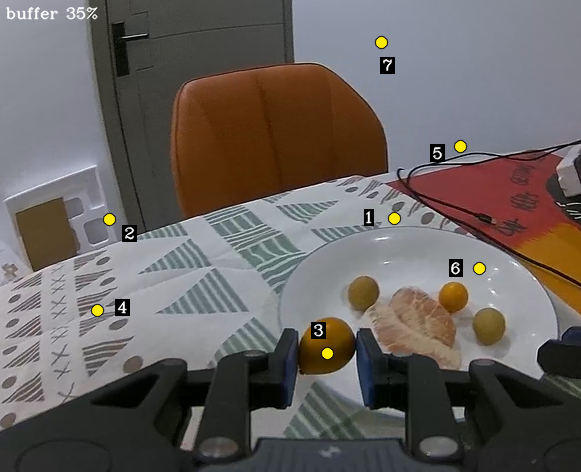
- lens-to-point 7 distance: 110 cm
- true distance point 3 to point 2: 162 cm
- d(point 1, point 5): 68 cm
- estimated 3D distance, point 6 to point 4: 36 cm
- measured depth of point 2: 153 cm
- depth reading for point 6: 30 cm
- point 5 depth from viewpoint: 95 cm
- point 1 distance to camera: 42 cm
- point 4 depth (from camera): 32 cm
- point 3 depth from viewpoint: 13 cm
